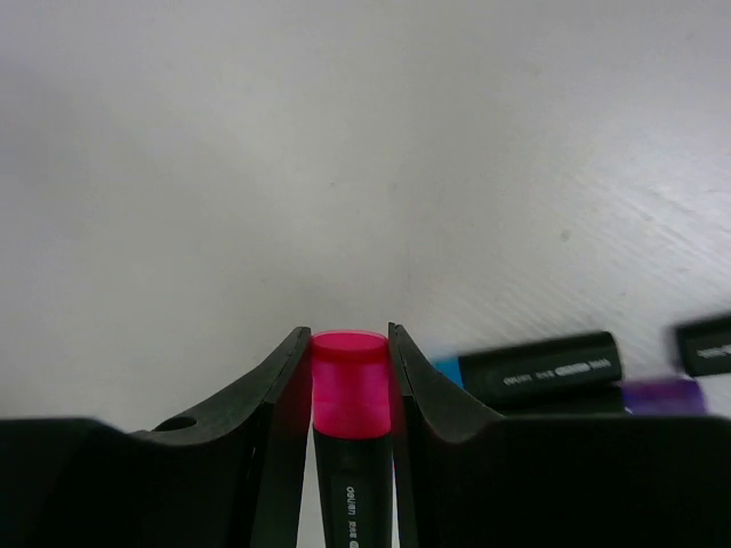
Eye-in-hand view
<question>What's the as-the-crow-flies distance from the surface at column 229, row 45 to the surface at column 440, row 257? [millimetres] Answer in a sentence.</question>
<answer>Between the surface at column 229, row 45 and the surface at column 440, row 257, the distance is 177 mm.</answer>
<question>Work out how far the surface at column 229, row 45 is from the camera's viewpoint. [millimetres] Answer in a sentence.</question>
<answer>In this image, the depth of the surface at column 229, row 45 is roughly 265 mm.</answer>
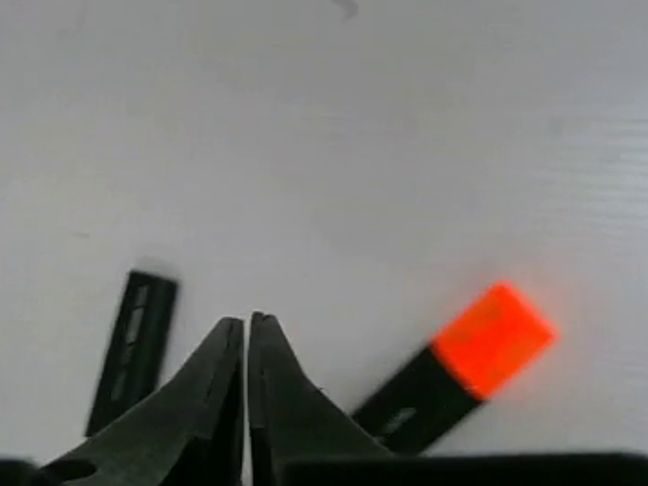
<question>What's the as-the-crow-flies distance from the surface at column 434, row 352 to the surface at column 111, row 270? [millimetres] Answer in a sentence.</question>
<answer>Between the surface at column 434, row 352 and the surface at column 111, row 270, the distance is 147 mm.</answer>
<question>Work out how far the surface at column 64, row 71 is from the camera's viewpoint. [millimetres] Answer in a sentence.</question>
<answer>In this image, the depth of the surface at column 64, row 71 is roughly 329 mm.</answer>
